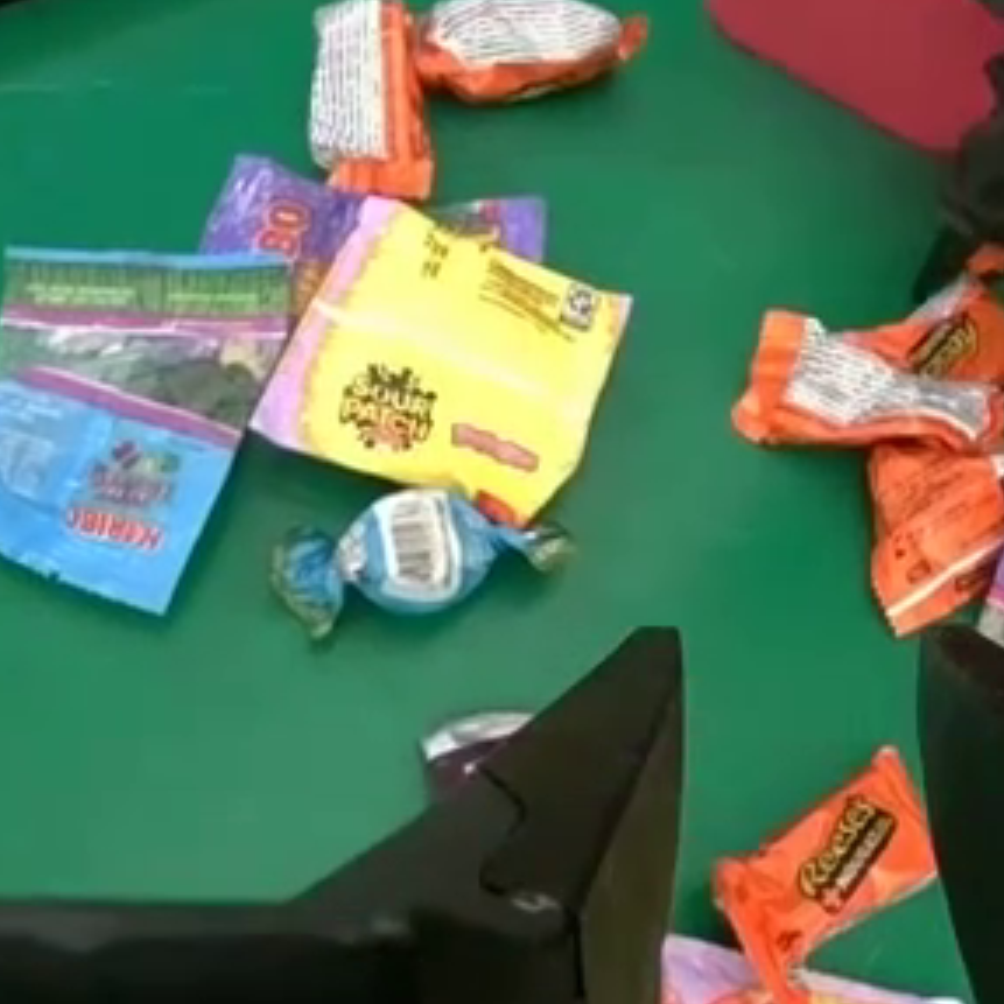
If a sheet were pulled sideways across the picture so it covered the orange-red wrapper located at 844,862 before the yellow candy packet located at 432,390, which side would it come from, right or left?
right
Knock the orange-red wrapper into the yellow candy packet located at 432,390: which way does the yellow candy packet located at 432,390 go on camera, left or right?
left
